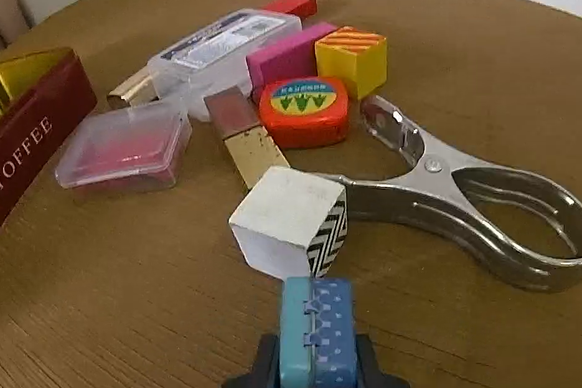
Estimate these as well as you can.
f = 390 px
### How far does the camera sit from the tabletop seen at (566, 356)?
about 4.5 in

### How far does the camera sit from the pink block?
about 7.9 in

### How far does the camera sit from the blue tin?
about 3.8 in

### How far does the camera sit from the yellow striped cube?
about 7.3 in

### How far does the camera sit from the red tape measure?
about 6.9 in

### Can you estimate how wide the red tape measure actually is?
about 1.7 in

